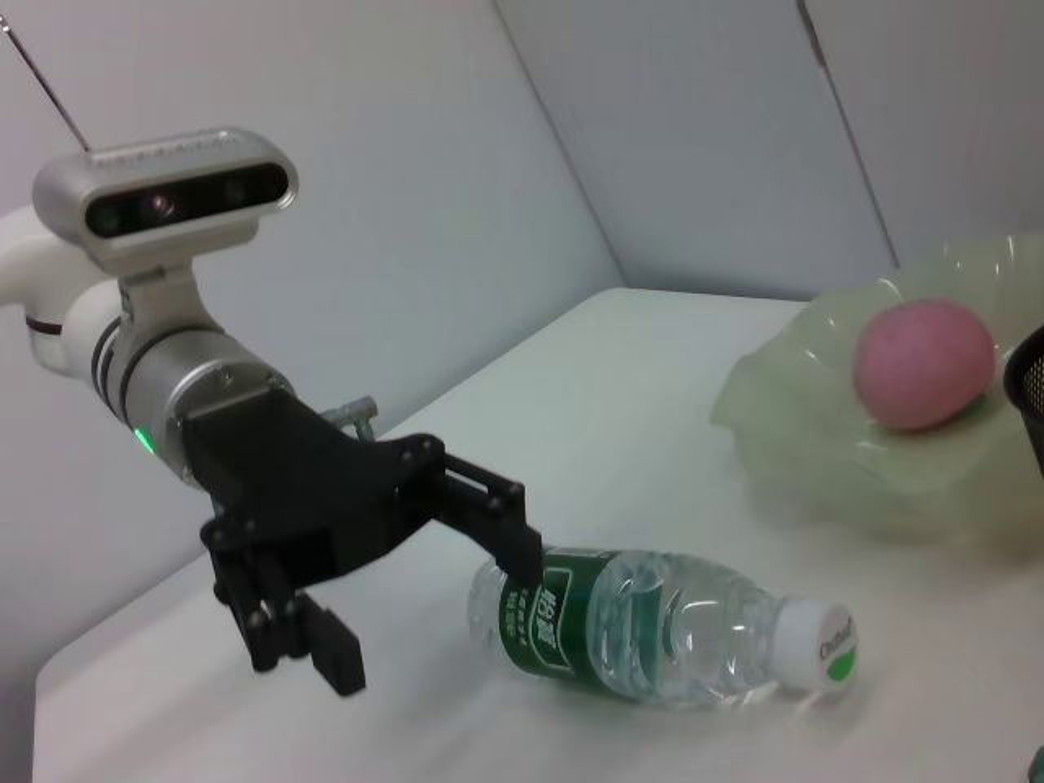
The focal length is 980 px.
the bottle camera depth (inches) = 15.1
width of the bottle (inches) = 2.3
